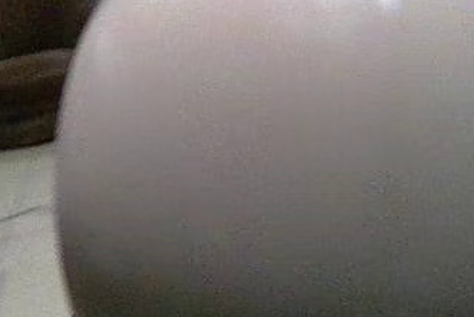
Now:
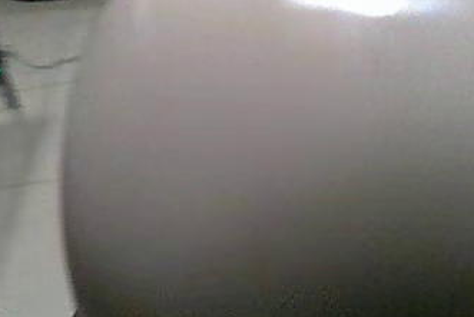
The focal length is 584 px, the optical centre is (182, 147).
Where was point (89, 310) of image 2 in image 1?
on the gripper
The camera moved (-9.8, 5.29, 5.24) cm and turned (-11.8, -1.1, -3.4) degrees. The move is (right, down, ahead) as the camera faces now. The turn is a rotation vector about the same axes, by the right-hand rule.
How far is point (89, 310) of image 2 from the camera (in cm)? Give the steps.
In image 1: it moves with the camera, so can't triangulate
Estimated depth ≈ 7.8 cm
